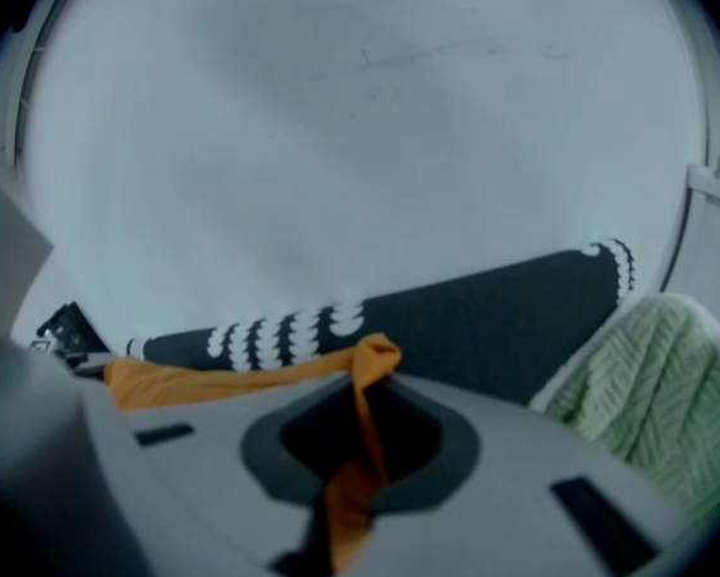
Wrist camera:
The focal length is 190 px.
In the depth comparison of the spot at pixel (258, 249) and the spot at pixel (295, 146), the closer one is the spot at pixel (295, 146).
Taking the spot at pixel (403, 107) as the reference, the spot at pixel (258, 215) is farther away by 8 centimeters.
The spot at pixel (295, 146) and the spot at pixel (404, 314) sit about 24 centimeters from each other.
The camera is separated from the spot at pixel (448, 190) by 19 centimeters.
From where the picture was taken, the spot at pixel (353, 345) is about 24 centimeters away.
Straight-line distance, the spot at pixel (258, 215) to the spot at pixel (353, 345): 21 centimeters.
